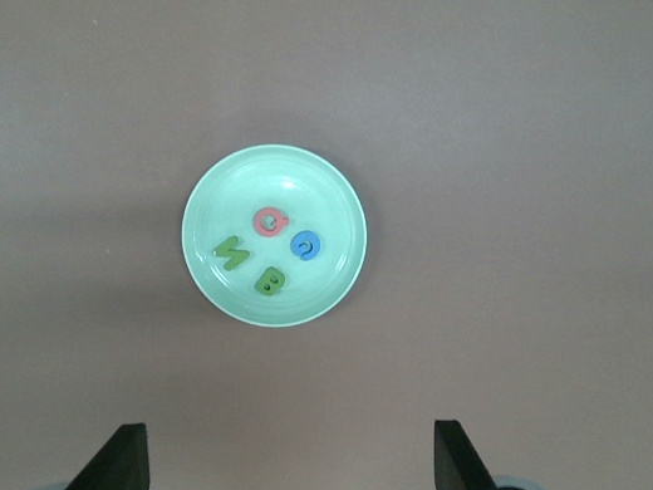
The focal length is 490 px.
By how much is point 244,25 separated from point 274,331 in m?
0.335

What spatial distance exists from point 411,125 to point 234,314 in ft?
0.929

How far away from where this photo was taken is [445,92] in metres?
0.523

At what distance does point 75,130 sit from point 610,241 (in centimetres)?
61.0

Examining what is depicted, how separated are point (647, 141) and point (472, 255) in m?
0.228

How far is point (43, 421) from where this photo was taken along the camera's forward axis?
0.580 metres

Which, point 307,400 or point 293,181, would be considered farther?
point 307,400

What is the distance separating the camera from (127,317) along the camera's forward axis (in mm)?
559

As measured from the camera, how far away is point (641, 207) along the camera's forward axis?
550 mm

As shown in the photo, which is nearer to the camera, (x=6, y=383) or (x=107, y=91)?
(x=107, y=91)

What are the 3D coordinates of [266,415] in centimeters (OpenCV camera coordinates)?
(-7.2, 20.7, 58.5)

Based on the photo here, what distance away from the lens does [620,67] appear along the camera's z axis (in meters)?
0.523

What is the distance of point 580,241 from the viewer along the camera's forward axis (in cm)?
55.6

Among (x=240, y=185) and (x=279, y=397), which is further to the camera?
(x=279, y=397)

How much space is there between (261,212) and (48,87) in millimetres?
261

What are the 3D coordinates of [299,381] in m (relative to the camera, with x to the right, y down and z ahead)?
(-0.032, 0.163, 0.578)

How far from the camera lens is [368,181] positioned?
53.9cm

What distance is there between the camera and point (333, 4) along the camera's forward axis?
1.657 feet

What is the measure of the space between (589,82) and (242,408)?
539 millimetres

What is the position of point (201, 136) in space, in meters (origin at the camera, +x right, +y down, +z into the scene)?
(-0.135, -0.117, 0.526)

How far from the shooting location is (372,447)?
59.6cm
